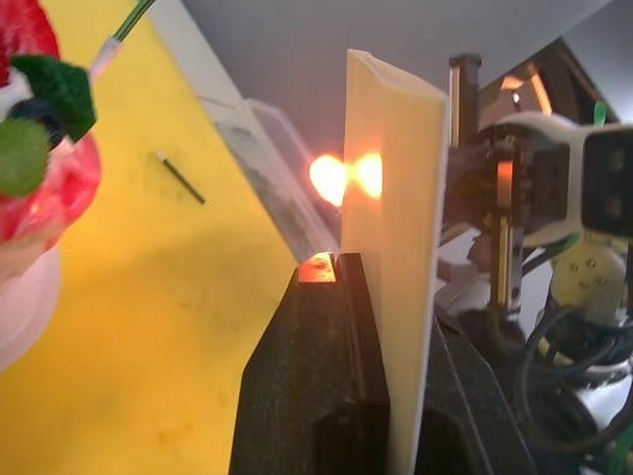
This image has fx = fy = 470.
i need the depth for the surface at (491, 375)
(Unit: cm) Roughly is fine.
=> 7cm, roughly.
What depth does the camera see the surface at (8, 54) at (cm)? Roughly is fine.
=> I'd estimate 13cm.
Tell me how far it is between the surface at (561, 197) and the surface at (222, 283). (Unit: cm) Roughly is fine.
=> Roughly 21cm.
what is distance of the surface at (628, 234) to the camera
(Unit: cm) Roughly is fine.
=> It's roughly 18cm from the lens.
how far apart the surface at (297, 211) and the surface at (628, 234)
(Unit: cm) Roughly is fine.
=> Straight line: 39cm.
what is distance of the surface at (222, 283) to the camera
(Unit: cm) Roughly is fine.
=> Close to 32cm.
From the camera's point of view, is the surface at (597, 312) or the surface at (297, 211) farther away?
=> The surface at (297, 211) lies farther out.
